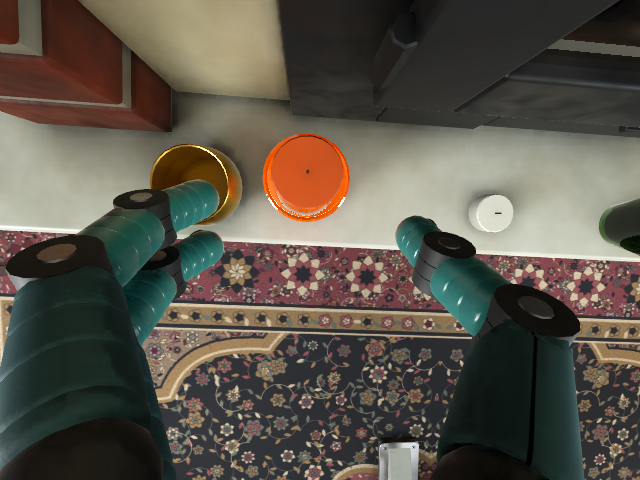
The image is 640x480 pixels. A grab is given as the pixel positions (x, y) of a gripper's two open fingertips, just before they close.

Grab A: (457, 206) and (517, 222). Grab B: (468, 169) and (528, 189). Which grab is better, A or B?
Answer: A

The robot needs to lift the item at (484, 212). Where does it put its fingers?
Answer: [[487, 240], [491, 184]]

